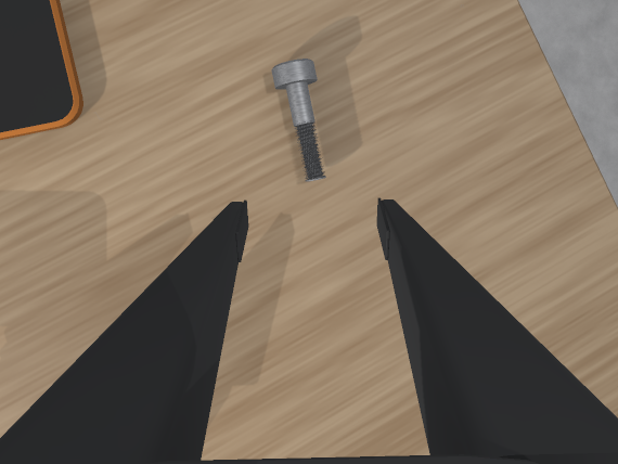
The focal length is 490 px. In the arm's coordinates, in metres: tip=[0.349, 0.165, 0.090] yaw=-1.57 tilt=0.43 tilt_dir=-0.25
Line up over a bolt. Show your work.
Bolt: at (301, 110)
Spot straight below the gripper: (293, 197)
Gap right in the picture ≈ 0.002 m
Gap up in the picture ≈ 0.039 m
Picture right, in the arm's axes = (cos(yaw), sin(yaw)) = (cos(-1.57), sin(-1.57)) = (0.001, -1.000)
Picture up, in the arm's axes = (-sin(yaw), cos(yaw)) = (1.000, 0.001)
Move = gap right × picture right + gap up × picture up = 0.002 × (0.001, -1.000) + 0.039 × (1.000, 0.001) = (0.039, -0.002) m
Target = tip + move = (0.349, 0.165) + (0.039, -0.002) = (0.388, 0.163) m
Distance to move = √(0.039² + (-0.002)²) = 0.039 m
Lined up before the move (within 0.02 m)? 0.039 ≥ 0.02, so no
